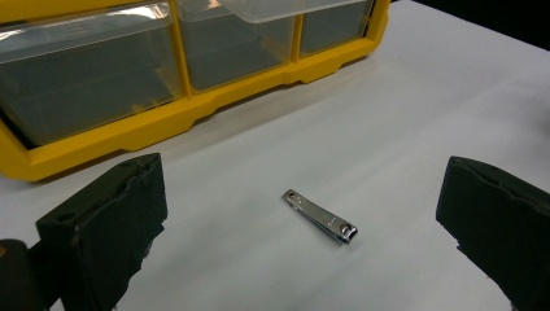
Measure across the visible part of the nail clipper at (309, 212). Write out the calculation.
Real span ≈ 5.5 cm
Endpoints: (283, 197), (352, 236)
Span in the image = sqrt((352 - 283)^2 + (236 - 197)^2) = 79 px
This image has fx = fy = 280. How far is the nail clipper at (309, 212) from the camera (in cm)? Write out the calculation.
Depth = focal length * real span / span in the image = 280 * 5.5 / 79 = 19.5 cm
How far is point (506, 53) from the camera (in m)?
0.402
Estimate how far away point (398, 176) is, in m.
0.232
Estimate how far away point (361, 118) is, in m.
0.282
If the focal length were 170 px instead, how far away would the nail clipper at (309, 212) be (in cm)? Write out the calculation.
Depth = focal length * real span / span in the image = 170 * 5.5 / 79 = 11.8 cm
